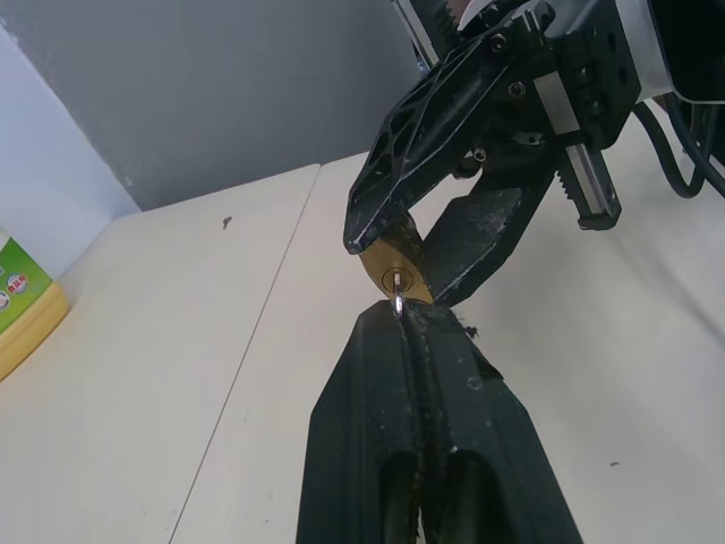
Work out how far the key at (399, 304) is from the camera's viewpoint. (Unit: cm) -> 10.2 cm, roughly.
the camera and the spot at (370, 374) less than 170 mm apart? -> Yes
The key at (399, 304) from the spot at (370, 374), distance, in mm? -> 37 mm or so.
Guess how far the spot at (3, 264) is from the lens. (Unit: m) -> The spot at (3, 264) sits about 0.464 m away.
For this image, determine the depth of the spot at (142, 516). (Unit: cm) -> About 26.9 cm.
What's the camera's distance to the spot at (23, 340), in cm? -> 47.1 cm or so.
